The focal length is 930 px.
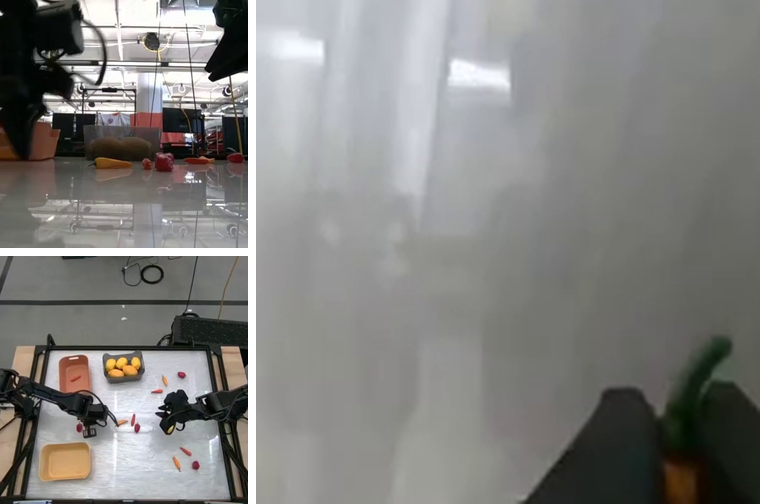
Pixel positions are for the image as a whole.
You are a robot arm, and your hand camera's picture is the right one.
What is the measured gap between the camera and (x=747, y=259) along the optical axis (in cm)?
11.2

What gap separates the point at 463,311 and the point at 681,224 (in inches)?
1.15

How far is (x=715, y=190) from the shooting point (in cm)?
11.1

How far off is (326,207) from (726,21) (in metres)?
0.053

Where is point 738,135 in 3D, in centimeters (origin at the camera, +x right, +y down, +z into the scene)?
(2.8, -1.4, 11.0)

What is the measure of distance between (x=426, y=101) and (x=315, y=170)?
0.016 metres

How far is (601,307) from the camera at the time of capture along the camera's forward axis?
0.115 metres

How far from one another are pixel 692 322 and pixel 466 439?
3.3 centimetres

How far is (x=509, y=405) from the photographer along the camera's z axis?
0.119m

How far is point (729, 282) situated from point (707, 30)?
3.0 centimetres

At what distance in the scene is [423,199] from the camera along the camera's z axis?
116mm

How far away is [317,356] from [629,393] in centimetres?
4.1

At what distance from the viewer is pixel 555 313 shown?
0.116 m

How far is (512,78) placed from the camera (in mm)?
112

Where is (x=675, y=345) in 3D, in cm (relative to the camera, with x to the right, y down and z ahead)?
(2.1, 1.2, 11.5)

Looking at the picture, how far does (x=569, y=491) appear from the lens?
7.8 cm

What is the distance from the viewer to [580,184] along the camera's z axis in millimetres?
113

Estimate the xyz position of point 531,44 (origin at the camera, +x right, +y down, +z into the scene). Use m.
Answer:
(0.003, -0.024, 0.111)
